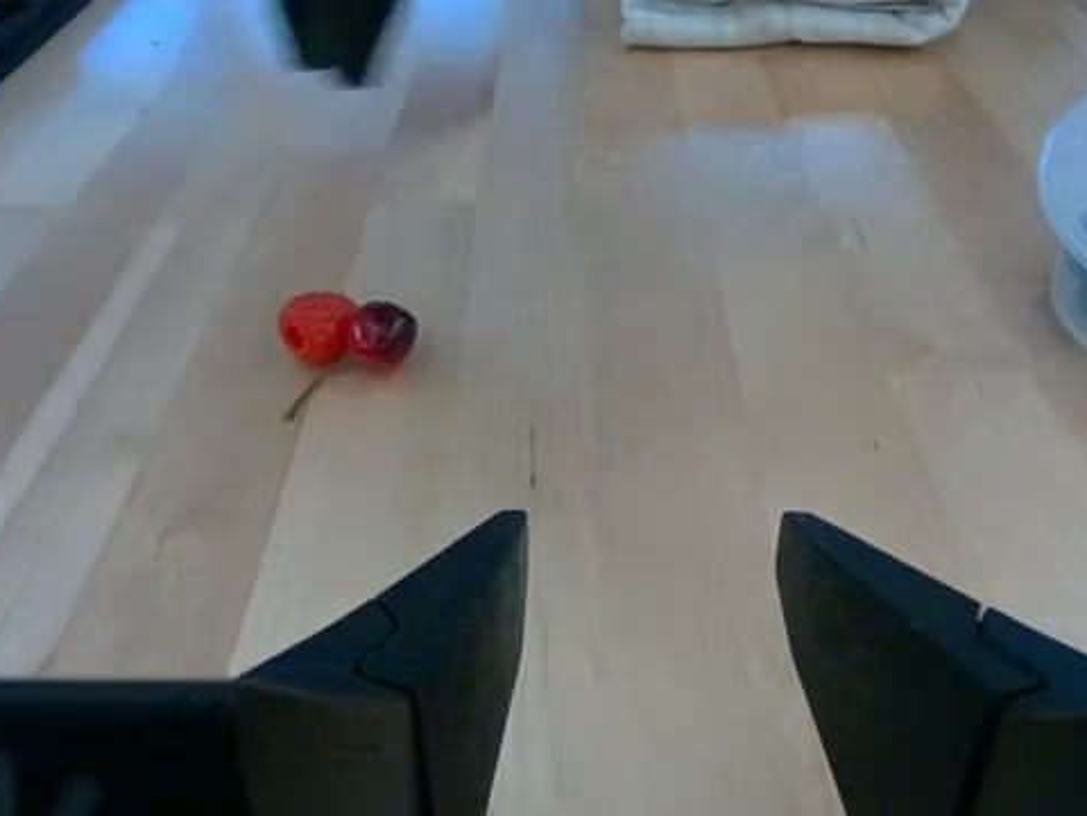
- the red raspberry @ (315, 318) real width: 2.2 centimetres
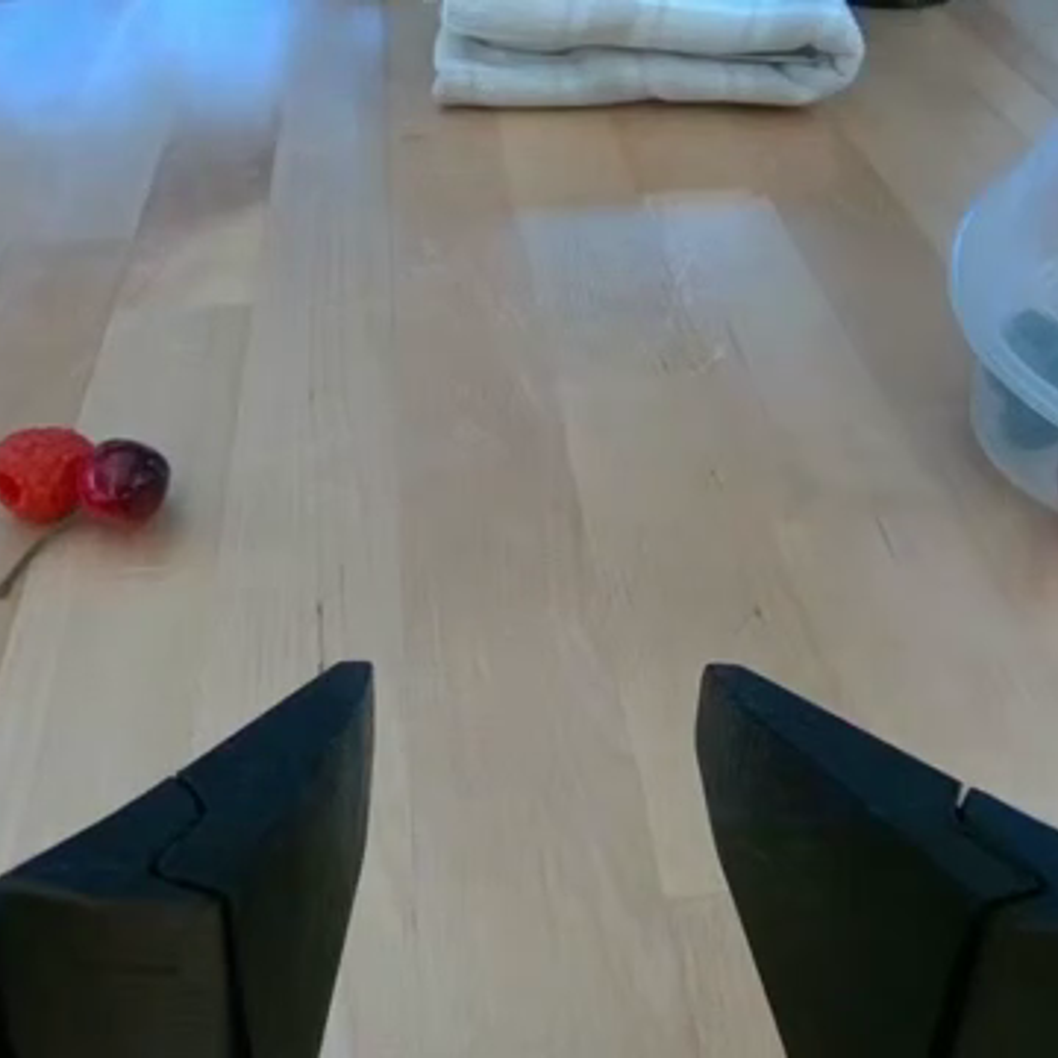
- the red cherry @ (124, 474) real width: 2.1 centimetres
